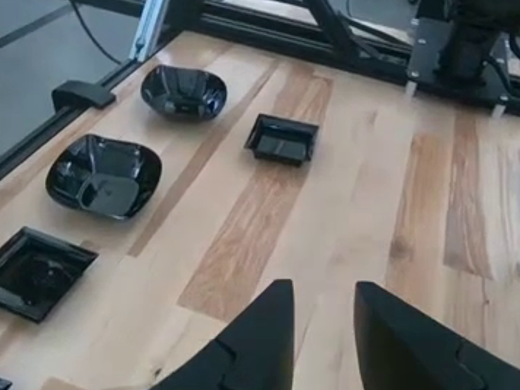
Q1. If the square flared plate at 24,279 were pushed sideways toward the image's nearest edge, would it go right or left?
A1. Left.

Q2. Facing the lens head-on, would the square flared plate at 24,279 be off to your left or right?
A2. Right.

